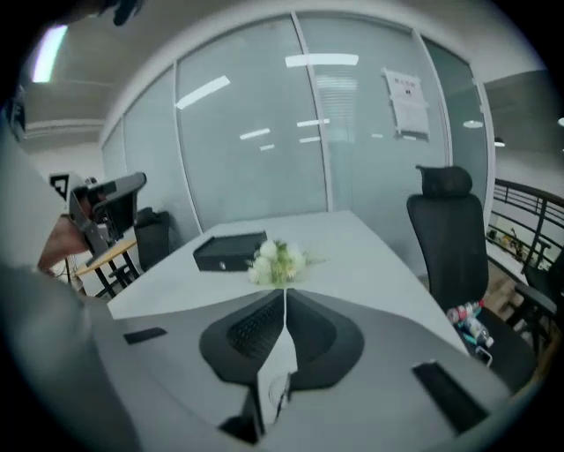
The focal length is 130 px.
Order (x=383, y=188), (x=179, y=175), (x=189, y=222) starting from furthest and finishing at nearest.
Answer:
(x=189, y=222), (x=179, y=175), (x=383, y=188)

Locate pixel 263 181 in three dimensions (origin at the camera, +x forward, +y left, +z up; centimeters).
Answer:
(88.3, 13.7, 29.7)

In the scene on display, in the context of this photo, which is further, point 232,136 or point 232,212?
point 232,212

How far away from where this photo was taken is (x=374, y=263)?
0.320 meters

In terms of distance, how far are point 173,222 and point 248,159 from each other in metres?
1.009

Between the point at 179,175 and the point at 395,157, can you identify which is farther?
the point at 179,175

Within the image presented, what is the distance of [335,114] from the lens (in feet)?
2.158

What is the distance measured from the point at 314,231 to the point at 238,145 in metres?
0.760

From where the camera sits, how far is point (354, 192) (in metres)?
0.823

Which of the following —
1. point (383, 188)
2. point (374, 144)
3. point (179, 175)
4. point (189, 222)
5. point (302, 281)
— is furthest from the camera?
point (189, 222)

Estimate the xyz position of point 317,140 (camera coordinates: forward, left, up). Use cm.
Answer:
(74.1, -21.1, 52.5)

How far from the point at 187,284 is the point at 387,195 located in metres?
1.191

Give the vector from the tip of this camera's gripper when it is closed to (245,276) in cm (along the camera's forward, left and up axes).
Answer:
(26.0, 10.5, -9.9)

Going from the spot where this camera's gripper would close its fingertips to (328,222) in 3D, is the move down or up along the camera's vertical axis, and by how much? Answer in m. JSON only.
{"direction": "up", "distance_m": 0.067}

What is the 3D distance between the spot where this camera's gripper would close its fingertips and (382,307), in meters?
0.240

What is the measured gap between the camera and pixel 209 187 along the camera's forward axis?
3.106 ft

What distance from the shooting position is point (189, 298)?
0.291 meters

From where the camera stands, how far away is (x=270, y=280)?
318mm

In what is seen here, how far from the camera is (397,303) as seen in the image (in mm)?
191

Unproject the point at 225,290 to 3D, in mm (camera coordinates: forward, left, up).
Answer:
(322, 158, -176)

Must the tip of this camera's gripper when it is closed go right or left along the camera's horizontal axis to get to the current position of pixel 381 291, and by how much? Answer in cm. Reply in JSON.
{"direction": "right", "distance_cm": 21.6}

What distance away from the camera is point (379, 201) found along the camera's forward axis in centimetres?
81.4

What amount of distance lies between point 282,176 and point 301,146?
0.230 metres

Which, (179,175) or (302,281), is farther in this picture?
(179,175)

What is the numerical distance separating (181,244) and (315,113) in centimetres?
165.1

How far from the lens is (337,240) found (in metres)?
0.484

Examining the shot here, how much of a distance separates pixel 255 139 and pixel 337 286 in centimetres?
92.5
